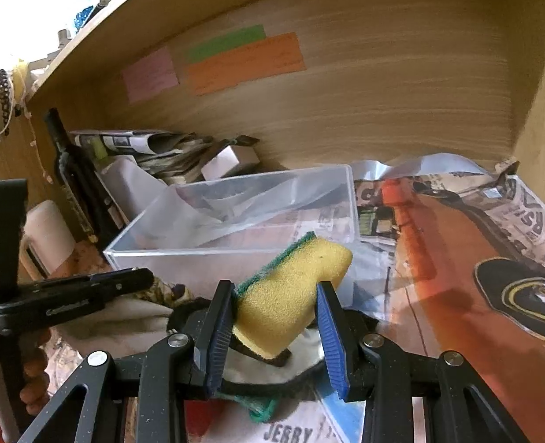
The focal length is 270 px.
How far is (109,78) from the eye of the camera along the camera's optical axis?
1.574 feet

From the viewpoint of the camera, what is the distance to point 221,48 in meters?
0.379

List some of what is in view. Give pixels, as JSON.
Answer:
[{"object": "clear plastic bin", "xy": [175, 255]}]

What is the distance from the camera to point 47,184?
39.0 cm

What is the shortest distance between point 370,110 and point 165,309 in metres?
0.365

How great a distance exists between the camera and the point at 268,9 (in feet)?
1.047

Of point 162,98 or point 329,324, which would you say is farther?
point 162,98

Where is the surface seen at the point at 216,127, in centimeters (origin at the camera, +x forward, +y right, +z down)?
(46.7, -10.1, -17.1)

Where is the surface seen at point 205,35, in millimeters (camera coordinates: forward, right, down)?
(372, -114, -315)

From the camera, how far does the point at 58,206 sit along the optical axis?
0.412 metres

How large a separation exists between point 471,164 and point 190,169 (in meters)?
0.449

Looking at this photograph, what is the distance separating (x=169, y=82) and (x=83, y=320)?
0.450 metres

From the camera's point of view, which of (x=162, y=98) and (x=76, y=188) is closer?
(x=76, y=188)

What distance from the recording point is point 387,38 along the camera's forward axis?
28.8 cm

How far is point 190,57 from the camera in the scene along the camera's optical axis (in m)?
0.404

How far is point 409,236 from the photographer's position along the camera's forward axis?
28.6cm

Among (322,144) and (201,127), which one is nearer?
(322,144)

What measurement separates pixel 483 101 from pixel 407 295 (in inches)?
12.03
